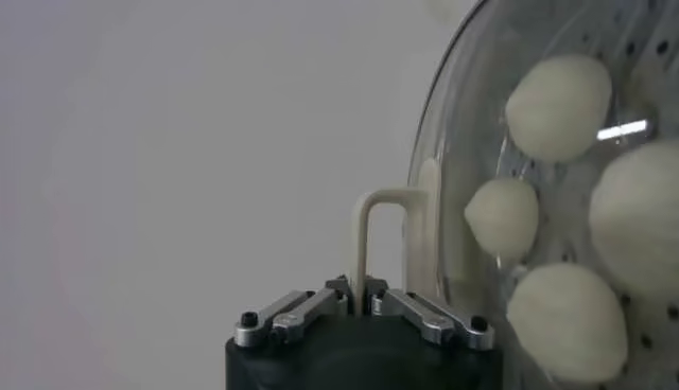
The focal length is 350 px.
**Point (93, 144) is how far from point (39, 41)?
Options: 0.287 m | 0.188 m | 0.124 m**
0.188 m

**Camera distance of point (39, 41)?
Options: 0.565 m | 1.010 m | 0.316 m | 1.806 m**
0.565 m

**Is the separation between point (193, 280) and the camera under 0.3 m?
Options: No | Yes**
No

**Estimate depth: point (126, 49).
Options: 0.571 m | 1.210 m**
0.571 m

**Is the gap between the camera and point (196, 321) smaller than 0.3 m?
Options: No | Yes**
No

